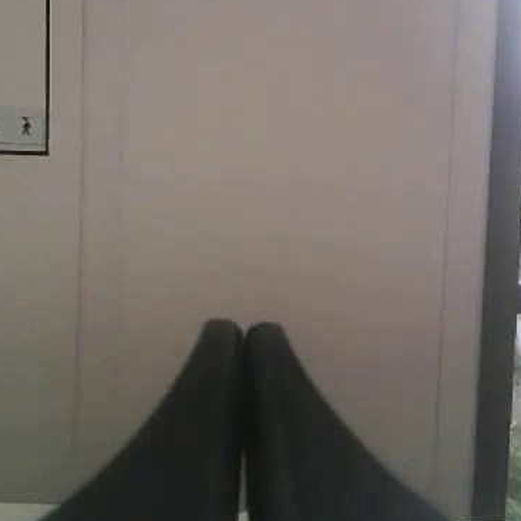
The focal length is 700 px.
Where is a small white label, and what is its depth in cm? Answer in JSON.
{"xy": [2, 127], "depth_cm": 110.0}
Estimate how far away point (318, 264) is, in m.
1.115
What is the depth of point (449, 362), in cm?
113.2
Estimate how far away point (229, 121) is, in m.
1.098
